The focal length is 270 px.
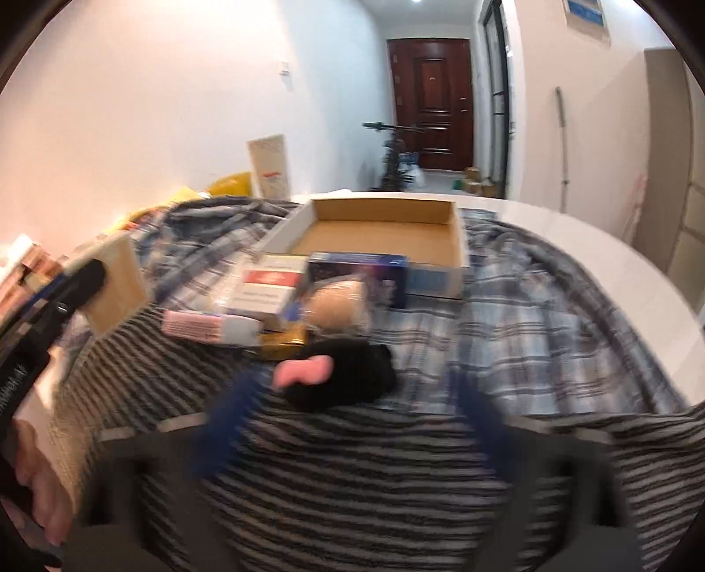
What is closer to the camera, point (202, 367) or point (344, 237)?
point (202, 367)

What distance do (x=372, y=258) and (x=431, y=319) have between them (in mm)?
79

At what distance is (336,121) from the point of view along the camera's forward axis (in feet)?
5.74

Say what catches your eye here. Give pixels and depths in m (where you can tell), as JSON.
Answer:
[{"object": "white table", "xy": [616, 264]}, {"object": "blue plaid shirt", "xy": [528, 334], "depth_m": 0.206}, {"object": "pink bow", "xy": [317, 369], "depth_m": 0.148}]

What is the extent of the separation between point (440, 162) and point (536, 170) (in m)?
2.86

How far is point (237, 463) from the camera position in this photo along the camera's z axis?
12.6 centimetres

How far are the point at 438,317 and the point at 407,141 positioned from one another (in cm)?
416.8

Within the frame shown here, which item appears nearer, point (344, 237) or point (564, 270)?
point (564, 270)

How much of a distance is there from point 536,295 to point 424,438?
0.21 m

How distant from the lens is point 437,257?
0.33 meters

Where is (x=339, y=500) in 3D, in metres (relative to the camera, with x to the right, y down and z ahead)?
(-0.006, 0.108, 0.111)

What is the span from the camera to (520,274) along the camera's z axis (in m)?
0.26

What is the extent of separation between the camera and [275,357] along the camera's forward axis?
22.1 centimetres

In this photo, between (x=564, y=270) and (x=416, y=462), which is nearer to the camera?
(x=416, y=462)

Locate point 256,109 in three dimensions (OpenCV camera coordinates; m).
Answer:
(-0.433, -0.840, 0.966)

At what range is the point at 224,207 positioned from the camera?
0.44 m

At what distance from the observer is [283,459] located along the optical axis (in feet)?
0.43

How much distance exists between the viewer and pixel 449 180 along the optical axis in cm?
328.5
